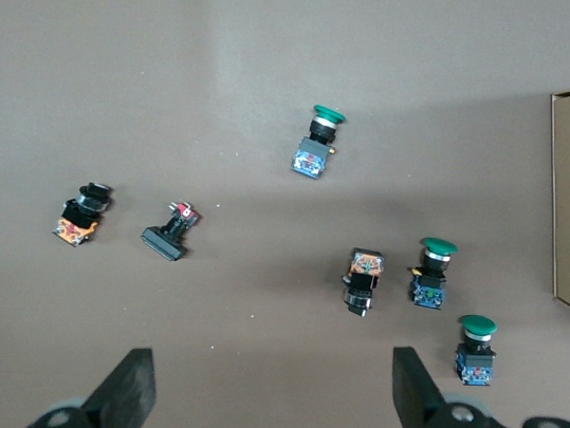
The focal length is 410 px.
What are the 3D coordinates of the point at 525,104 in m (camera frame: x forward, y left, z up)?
(0.454, -0.274, 0.126)

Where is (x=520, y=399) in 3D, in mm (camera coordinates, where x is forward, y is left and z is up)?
(505, -299, -236)

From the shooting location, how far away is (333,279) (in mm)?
501

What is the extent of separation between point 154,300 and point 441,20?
1.564 ft

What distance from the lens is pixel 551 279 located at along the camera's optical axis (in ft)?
1.58

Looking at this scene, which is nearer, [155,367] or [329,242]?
[329,242]

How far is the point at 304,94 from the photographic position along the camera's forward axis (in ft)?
1.55

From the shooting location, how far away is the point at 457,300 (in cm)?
49.3

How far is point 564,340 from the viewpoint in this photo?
490 millimetres

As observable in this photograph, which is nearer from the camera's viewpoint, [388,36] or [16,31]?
[388,36]

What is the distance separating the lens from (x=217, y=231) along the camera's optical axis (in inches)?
19.82

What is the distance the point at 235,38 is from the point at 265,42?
0.04 metres

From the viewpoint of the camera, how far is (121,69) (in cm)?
48.3

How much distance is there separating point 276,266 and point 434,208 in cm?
20.2

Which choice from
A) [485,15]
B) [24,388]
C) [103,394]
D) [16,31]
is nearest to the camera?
[103,394]

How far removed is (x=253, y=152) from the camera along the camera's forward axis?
0.49m

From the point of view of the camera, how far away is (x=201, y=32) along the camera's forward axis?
47.0 cm

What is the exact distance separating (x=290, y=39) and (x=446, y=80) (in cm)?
18.4

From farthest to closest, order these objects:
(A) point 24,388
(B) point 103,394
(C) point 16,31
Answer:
(A) point 24,388, (C) point 16,31, (B) point 103,394

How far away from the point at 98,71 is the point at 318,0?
0.881ft

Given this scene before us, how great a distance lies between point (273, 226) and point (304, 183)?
0.211ft

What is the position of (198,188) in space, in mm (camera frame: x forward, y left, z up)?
(497, 104, 31)
